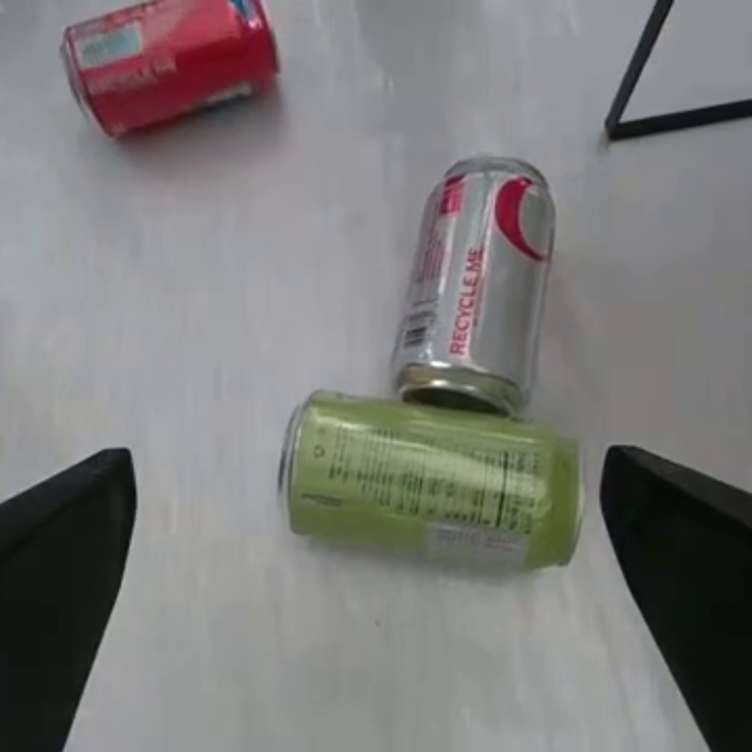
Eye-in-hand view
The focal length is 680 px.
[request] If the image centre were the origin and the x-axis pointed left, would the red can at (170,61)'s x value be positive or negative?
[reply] positive
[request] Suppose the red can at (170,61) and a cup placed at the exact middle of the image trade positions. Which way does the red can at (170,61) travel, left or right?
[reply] right
